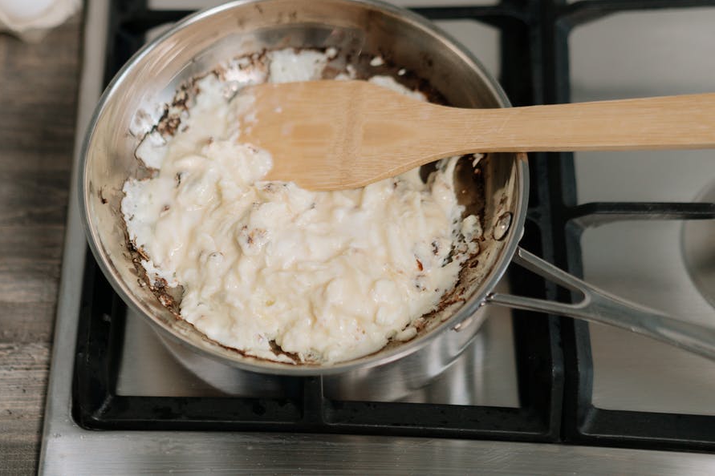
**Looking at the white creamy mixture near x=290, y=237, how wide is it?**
15.0 cm.

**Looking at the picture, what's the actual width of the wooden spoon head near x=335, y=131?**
5.0 cm.

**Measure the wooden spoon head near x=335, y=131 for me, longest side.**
9.1 cm.

